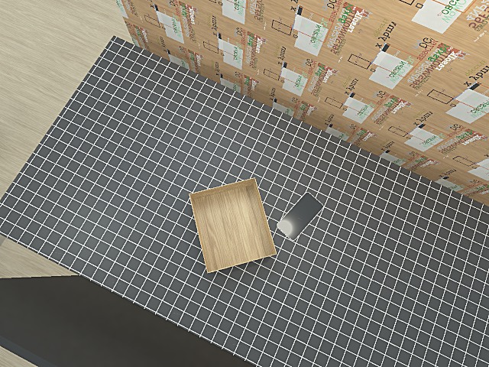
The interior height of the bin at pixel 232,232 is 82 mm.
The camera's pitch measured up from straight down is 15°.
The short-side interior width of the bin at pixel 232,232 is 198 mm.
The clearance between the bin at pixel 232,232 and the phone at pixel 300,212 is 35 mm.
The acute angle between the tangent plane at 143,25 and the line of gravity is 0°.
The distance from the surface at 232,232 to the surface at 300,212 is 223 mm.
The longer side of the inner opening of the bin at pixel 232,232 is 229 mm.
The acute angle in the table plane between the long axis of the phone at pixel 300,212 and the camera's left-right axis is 47°.
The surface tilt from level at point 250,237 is 0°.
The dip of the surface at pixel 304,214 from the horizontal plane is 0°.
